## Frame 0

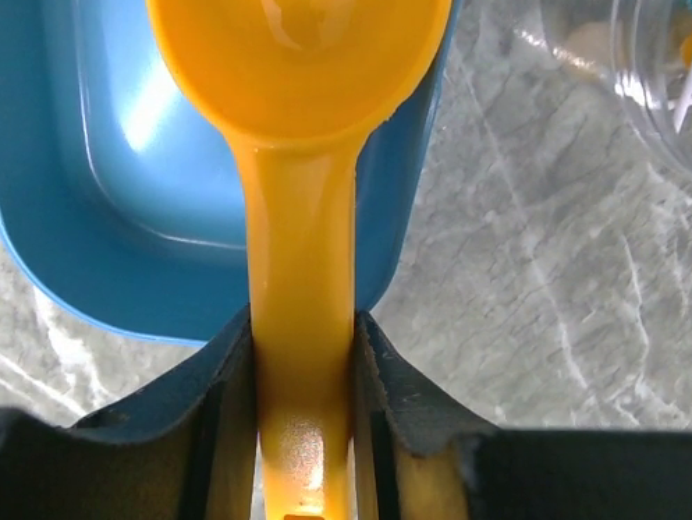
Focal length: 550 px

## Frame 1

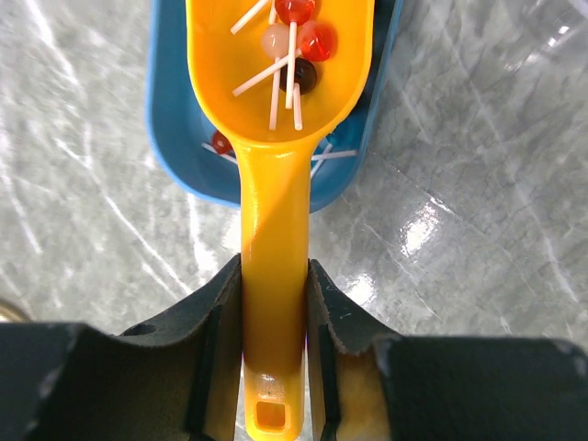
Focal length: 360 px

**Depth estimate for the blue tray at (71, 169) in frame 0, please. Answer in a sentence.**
The camera's distance to the blue tray at (71, 169) in frame 0 comes out to 15.9 cm.

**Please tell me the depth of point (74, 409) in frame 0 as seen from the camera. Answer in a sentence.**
Measured from the camera, point (74, 409) in frame 0 is 23.4 cm away.

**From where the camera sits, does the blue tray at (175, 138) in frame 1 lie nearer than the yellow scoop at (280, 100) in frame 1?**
no

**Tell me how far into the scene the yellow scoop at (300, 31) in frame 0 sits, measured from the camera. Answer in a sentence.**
The range from the camera to the yellow scoop at (300, 31) in frame 0 is 10.8 cm.

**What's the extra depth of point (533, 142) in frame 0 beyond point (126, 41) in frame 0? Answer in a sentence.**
The distance from the camera to point (533, 142) in frame 0 exceeds that to point (126, 41) in frame 0 by 2.3 cm.

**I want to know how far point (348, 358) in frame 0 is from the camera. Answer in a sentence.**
The depth of point (348, 358) in frame 0 is 12.4 cm.

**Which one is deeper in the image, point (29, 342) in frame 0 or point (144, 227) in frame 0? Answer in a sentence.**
Of point (144, 227) in frame 0 and point (29, 342) in frame 0, the one with the larger depth is point (29, 342) in frame 0.

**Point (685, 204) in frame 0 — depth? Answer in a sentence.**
The estimated depth of point (685, 204) in frame 0 from the camera is 18.1 cm.

